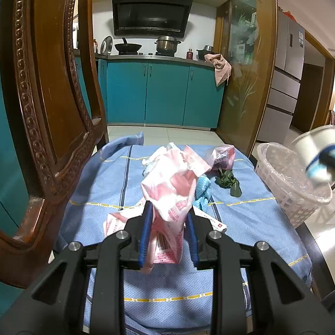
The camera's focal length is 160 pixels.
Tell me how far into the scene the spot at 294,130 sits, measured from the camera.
approximately 276 centimetres
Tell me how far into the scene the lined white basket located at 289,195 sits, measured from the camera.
approximately 26 centimetres
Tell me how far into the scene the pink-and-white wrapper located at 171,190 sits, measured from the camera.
approximately 12 centimetres
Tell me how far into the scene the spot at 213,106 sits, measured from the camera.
approximately 164 centimetres
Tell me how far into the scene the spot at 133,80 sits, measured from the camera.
approximately 140 centimetres
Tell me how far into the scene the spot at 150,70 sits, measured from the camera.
approximately 137 centimetres
